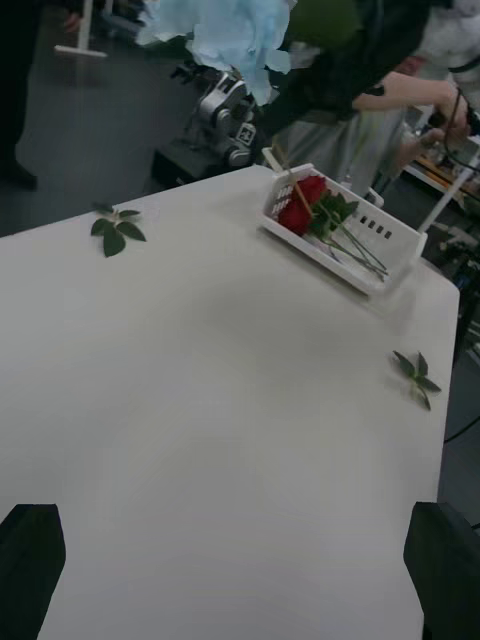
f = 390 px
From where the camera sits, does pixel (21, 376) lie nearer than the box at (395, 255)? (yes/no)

Yes

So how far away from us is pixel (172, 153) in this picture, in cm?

266.6cm

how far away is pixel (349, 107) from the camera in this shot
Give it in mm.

407mm

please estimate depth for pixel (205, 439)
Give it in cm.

47.0cm

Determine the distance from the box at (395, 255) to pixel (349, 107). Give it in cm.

69.5cm

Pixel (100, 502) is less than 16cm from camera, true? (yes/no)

No

